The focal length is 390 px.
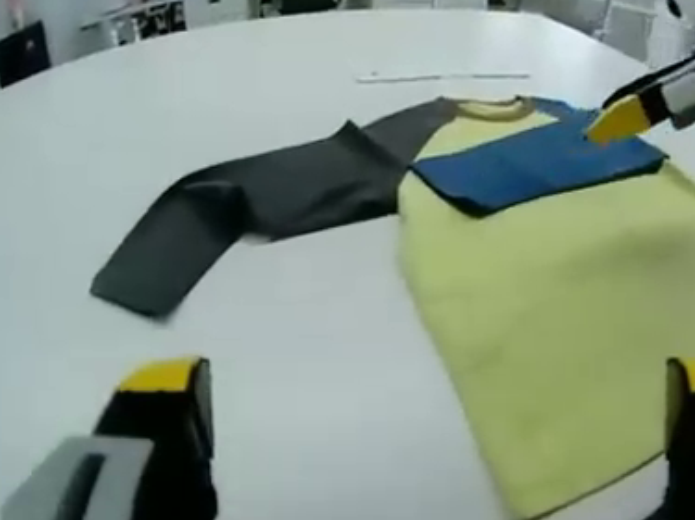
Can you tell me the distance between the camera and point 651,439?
0.157 m

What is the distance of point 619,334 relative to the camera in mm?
210

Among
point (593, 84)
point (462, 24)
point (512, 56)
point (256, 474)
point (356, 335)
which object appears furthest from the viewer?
point (462, 24)

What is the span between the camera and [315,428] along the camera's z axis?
7.74 inches

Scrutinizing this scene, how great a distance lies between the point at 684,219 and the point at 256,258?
15.56 inches

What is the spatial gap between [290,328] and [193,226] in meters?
0.134

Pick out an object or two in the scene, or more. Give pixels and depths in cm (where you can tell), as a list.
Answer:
- round white table (102, 99)
- thin pale strip (445, 76): 54.1 cm
- yellow shirt (584, 302): 23.3 cm
- blue sleeve (538, 163): 34.9 cm

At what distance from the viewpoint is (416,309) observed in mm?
247

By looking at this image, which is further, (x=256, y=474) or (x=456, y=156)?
(x=456, y=156)

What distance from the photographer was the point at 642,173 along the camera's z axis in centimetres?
33.3

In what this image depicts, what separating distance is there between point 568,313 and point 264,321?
7.81 inches

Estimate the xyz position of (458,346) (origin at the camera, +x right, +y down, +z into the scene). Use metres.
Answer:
(0.064, 0.053, 0.224)

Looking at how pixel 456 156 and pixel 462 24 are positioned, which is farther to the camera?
pixel 462 24

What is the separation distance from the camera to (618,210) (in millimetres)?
297

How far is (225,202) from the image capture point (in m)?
0.310

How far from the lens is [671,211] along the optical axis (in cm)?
28.7

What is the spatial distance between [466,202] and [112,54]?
1.069 metres

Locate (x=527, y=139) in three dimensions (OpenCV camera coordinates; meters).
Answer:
(0.197, -0.132, 0.386)
